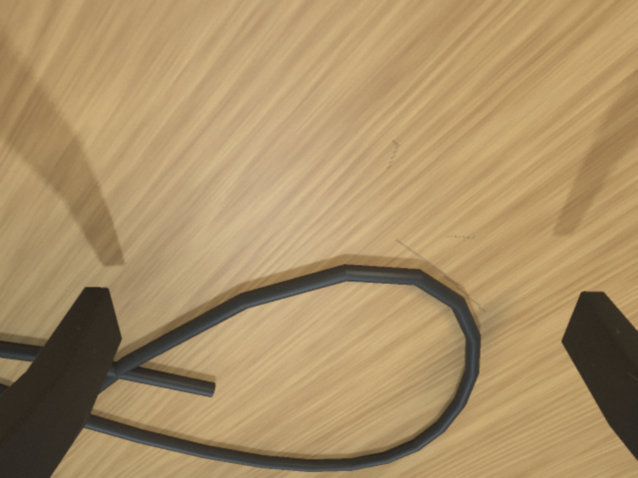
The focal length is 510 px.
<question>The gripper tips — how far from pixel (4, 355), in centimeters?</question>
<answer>The gap is 9.7 cm.</answer>
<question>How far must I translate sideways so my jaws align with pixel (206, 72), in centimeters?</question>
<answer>2.8 cm left, more or less.</answer>
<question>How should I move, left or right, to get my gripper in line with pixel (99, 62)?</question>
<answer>My answer: left.</answer>
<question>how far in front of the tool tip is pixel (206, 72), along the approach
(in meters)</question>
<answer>Looks like 0.010 m.</answer>
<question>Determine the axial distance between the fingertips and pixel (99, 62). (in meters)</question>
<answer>Pixel (99, 62) is 0.008 m ahead.</answer>
